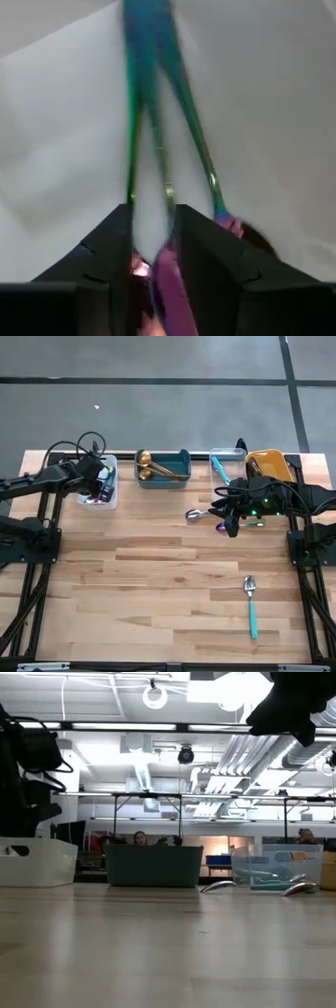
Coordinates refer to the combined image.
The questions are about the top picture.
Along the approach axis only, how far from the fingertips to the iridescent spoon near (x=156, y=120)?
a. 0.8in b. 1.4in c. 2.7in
c
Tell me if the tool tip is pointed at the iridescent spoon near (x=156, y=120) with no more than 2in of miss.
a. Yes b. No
a
